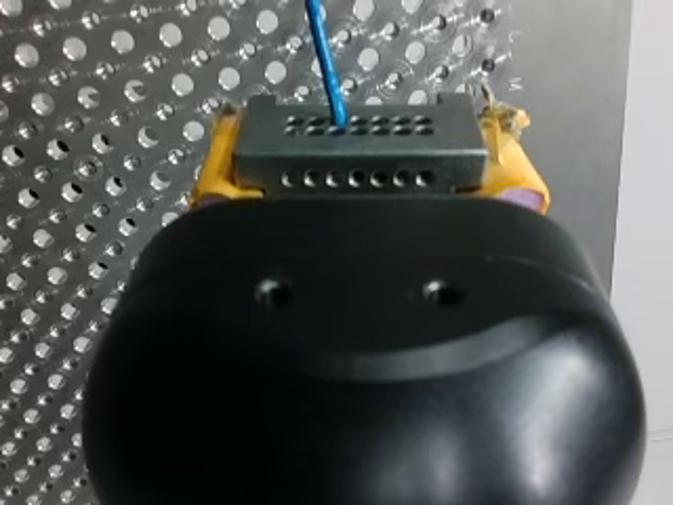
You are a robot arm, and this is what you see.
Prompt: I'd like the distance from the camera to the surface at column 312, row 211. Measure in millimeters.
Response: 86 millimeters

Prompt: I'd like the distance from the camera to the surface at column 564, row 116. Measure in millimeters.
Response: 288 millimeters

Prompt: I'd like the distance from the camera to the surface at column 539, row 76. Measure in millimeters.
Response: 279 millimeters

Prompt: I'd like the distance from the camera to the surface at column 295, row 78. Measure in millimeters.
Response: 274 millimeters

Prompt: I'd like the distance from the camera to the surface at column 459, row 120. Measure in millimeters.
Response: 129 millimeters

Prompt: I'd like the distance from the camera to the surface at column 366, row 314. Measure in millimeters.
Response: 69 millimeters

